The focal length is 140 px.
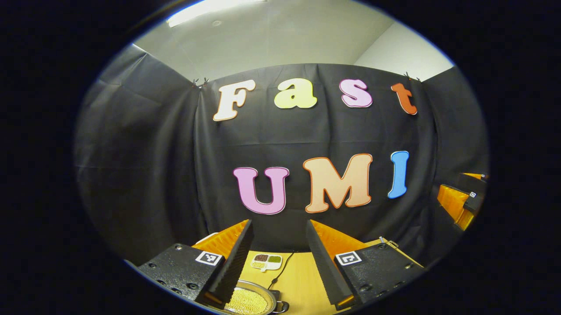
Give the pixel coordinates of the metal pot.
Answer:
[245, 302]

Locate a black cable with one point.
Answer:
(274, 281)

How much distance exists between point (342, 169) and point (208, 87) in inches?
43.75

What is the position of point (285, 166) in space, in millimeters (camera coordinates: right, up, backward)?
(26, -36, -681)

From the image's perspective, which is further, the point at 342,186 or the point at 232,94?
the point at 232,94

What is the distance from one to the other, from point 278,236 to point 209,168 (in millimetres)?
614

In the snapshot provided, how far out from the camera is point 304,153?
66.5 centimetres

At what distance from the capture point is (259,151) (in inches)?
28.03

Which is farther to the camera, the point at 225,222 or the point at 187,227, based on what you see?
the point at 225,222

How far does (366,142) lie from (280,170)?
1.559 feet

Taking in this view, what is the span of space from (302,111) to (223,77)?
70.6cm

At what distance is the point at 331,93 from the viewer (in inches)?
26.34

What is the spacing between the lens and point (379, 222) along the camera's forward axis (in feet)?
1.812

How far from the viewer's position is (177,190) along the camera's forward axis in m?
0.601

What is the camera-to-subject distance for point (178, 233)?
0.498 m

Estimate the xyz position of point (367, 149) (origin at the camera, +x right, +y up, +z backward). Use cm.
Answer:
(44.2, 5.9, -61.4)

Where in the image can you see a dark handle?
(280, 307)

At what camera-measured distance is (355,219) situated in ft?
1.971

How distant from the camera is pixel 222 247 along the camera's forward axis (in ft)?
0.274
